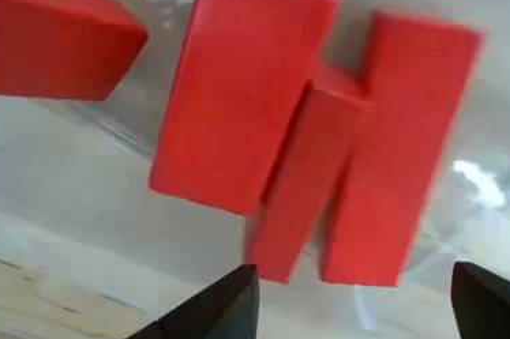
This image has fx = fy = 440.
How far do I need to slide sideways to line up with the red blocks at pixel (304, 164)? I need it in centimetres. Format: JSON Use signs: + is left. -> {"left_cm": 1.4}
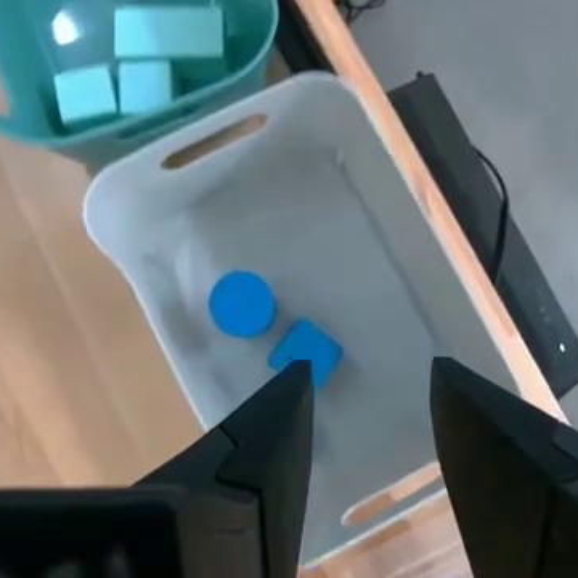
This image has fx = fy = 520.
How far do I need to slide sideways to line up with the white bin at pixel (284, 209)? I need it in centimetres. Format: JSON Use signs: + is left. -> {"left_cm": 3.7}
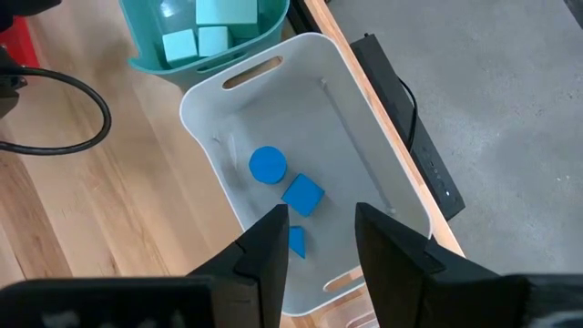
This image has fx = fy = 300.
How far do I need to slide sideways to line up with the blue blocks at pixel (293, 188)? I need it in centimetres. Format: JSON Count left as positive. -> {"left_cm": 1.4}
